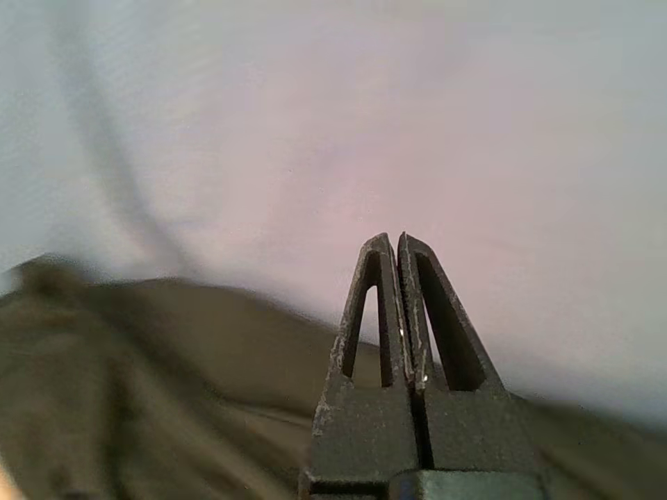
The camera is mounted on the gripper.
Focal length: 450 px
**Depth to pixel x=624, y=282, please.**
~193 mm.

**How far apart, point to point, are the shirt at x=154, y=347 and pixel x=624, y=282?**
~265 mm.

**Pixel x=5, y=227 and the shirt at x=154, y=347: which is further from the camera?**
Pixel x=5, y=227.

**Is pixel x=649, y=307 at less than 330 mm from the camera?**
Yes.

**Is pixel x=200, y=212 or pixel x=449, y=88 the nearer one?**
Pixel x=449, y=88.

